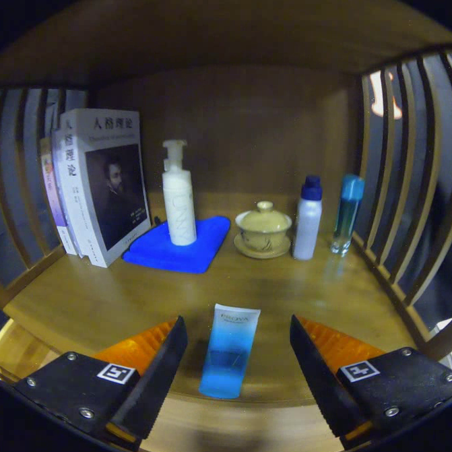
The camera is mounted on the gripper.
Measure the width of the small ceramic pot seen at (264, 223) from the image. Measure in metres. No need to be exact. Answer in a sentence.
The real-world width of the small ceramic pot seen at (264, 223) is close to 0.06 m.
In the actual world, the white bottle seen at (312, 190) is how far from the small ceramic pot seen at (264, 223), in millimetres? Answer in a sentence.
distance from the white bottle seen at (312, 190) to the small ceramic pot seen at (264, 223) is roughly 81 mm
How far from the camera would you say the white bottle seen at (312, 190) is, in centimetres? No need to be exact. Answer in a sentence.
From where the picture was taken, the white bottle seen at (312, 190) is about 27 cm away.
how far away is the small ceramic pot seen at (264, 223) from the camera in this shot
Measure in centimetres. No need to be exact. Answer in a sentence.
The z-distance from the camera to the small ceramic pot seen at (264, 223) is 29 cm.
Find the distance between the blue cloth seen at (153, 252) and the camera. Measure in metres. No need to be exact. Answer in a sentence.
Looking through the camera, the blue cloth seen at (153, 252) is about 0.30 m away.
